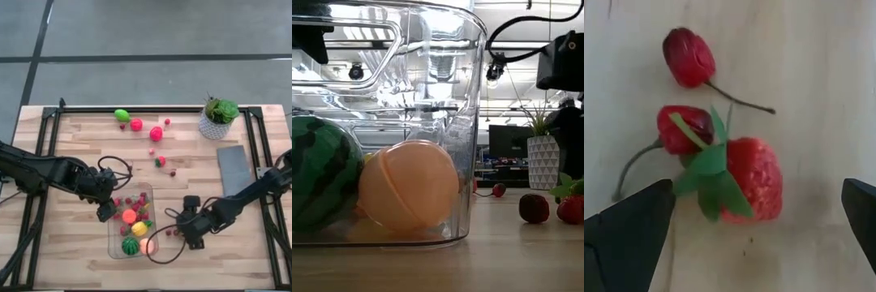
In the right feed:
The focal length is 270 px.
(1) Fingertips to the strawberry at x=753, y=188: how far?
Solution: 0.024 metres
